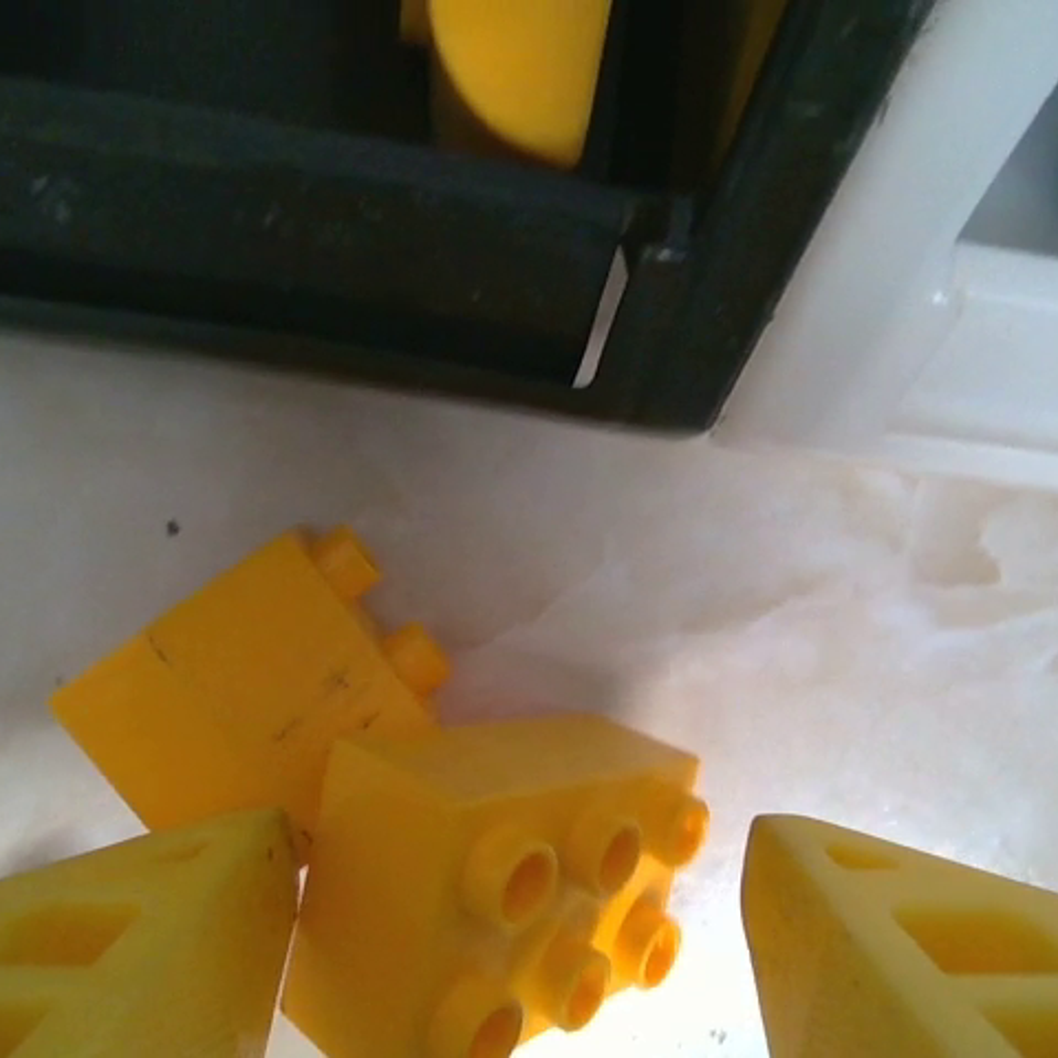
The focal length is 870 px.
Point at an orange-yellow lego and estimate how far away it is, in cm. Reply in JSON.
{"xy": [217, 710], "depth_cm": 10.3}
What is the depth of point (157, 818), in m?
0.100
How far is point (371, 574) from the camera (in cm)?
11.7
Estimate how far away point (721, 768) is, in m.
0.131
